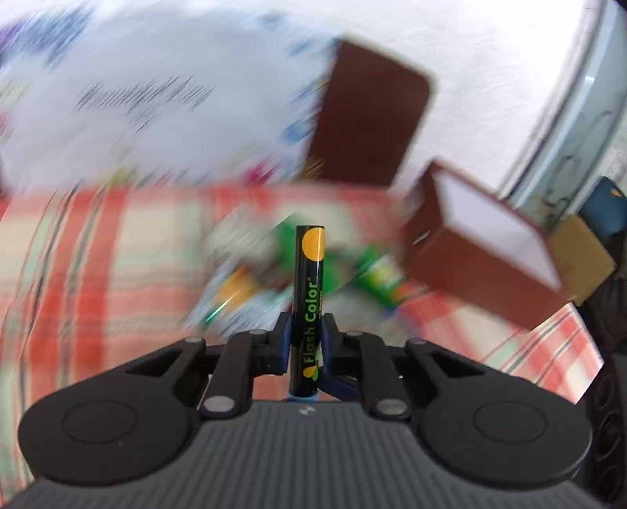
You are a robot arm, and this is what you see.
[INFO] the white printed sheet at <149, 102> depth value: 11.2 in
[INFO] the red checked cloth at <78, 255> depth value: 9.3 in
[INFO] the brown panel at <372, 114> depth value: 16.1 in
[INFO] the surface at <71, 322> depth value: 7.7 in
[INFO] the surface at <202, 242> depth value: 12.1 in
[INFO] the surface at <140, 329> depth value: 8.6 in
